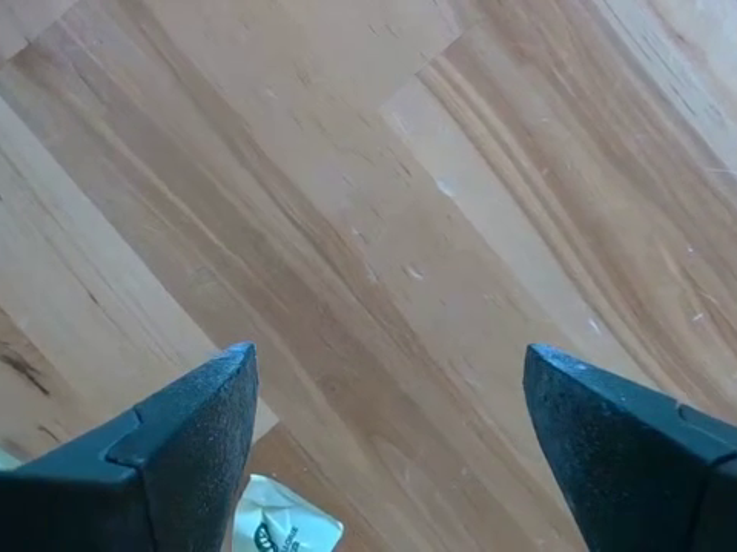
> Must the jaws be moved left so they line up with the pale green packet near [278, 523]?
yep
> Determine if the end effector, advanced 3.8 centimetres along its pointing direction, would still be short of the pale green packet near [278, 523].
nope
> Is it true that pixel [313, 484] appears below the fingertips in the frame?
yep
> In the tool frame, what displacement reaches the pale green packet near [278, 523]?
3.4 centimetres to the left; 7.2 centimetres down; 2.4 centimetres forward
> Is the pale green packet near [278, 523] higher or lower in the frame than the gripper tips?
lower
